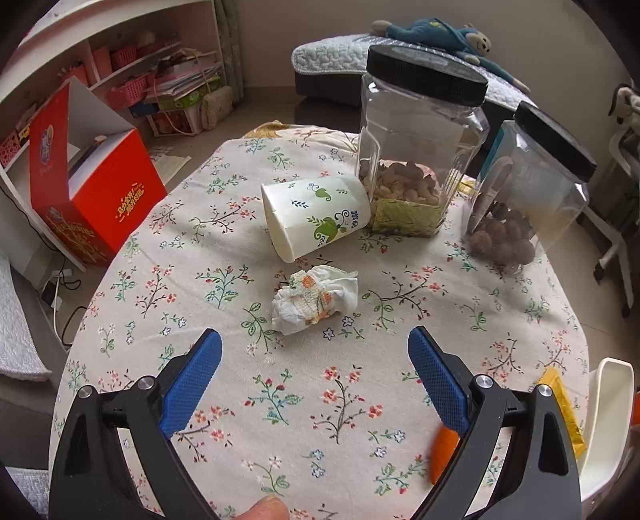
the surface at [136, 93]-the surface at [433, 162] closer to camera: The surface at [433, 162].
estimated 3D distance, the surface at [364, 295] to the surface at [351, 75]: 0.41 metres.
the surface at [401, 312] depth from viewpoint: 0.20 metres.
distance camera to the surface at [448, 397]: 0.07 metres.
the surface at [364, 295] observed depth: 0.20 metres.
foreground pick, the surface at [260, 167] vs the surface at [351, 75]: The surface at [260, 167].
